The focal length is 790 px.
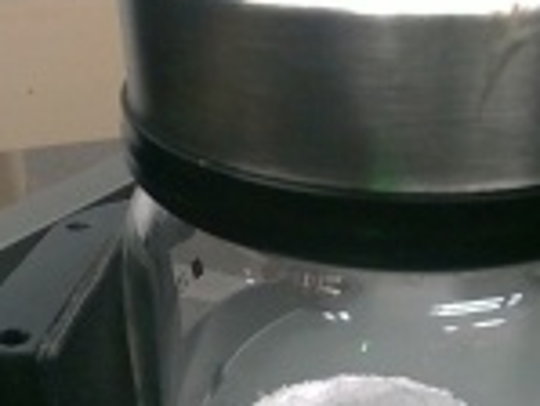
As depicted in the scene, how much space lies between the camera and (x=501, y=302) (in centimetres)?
7.0

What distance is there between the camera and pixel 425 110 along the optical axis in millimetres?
60

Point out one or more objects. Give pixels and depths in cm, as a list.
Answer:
- metal lid (414,48): 5.9 cm

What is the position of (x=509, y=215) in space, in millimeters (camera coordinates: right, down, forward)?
(19, 1, 63)

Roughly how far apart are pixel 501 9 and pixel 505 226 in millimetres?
17

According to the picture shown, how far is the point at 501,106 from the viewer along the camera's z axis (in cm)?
6.0

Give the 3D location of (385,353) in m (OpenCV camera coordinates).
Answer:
(0.011, 0.014, 0.072)

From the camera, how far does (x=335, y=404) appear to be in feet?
0.248

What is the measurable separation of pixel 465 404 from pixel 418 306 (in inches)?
0.49

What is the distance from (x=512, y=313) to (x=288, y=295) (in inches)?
0.81

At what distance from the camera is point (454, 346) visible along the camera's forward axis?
0.234 feet

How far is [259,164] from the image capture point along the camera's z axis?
6.6cm

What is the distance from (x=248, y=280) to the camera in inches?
2.90

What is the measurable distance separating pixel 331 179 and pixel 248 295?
0.017 metres

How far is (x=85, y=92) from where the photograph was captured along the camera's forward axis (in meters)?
1.362
